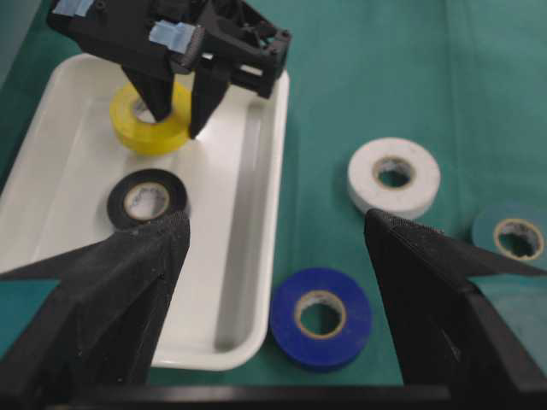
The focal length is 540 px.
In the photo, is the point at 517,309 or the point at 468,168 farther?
the point at 468,168

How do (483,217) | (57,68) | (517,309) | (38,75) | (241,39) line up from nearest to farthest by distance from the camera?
(517,309) → (241,39) → (483,217) → (57,68) → (38,75)

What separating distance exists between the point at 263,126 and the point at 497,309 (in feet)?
1.474

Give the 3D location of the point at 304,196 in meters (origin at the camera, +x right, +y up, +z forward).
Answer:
(0.033, 0.004, 0.477)

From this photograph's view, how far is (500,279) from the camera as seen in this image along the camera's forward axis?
0.086 m

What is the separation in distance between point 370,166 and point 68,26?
0.263m

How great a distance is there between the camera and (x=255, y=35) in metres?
0.368

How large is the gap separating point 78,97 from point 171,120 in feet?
0.433

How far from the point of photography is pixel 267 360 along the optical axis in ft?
1.317

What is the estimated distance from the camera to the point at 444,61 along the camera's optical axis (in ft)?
1.828

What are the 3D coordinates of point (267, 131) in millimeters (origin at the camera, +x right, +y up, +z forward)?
(1, 62, 493)

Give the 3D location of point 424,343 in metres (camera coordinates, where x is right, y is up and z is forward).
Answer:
(0.035, -0.032, 0.119)

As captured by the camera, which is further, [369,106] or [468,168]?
[369,106]

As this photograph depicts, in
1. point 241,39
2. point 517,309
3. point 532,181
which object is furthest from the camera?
point 532,181

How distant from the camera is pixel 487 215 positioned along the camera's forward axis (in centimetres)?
43.8

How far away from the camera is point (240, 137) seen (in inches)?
20.36

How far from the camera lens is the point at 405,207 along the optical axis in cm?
44.5

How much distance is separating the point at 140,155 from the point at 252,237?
140 millimetres

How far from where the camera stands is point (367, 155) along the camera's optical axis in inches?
18.74

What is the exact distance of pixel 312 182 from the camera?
19.09 inches

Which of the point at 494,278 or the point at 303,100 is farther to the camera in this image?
the point at 303,100

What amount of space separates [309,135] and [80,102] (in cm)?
23.1

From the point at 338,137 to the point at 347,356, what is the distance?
0.696 ft
